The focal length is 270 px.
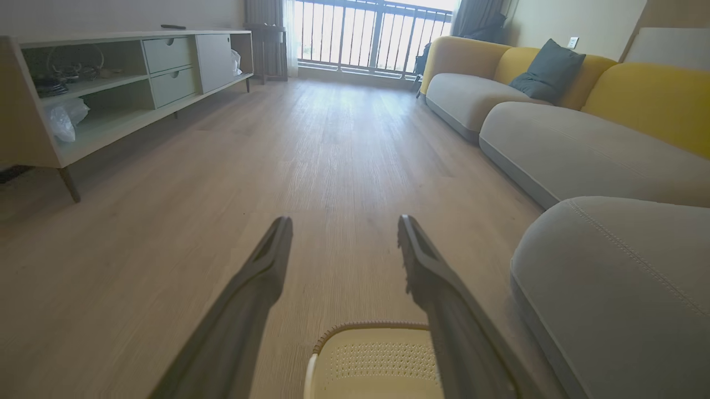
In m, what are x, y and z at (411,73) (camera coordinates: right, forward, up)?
(0.739, 3.450, 1.508)

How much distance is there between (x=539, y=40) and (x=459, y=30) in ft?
3.161

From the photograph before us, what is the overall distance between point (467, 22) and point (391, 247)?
3.230 metres

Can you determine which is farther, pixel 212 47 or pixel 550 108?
pixel 212 47

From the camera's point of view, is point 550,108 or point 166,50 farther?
point 550,108

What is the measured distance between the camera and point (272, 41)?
9.177 feet

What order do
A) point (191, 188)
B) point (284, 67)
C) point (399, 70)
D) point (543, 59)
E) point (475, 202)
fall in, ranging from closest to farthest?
1. point (191, 188)
2. point (475, 202)
3. point (543, 59)
4. point (284, 67)
5. point (399, 70)

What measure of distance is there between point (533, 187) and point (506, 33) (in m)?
2.509

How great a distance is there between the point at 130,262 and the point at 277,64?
275.1cm

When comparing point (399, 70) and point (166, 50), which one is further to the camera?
point (399, 70)

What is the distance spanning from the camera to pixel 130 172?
108.9 cm

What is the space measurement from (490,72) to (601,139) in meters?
1.783

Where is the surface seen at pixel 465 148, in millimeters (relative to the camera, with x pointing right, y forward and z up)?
(735, 1776, 285)

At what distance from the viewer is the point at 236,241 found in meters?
0.823

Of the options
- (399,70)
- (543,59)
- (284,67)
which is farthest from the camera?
(399,70)

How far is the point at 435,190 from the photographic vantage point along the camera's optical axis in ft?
4.084

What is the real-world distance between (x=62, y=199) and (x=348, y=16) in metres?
3.173

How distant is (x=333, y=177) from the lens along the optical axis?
123.8 cm

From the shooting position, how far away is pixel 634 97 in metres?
1.277

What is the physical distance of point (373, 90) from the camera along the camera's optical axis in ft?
10.158

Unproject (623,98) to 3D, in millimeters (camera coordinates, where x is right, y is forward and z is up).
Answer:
(1388, 1331, 481)

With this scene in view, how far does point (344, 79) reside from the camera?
3.383 m

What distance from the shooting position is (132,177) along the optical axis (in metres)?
1.057
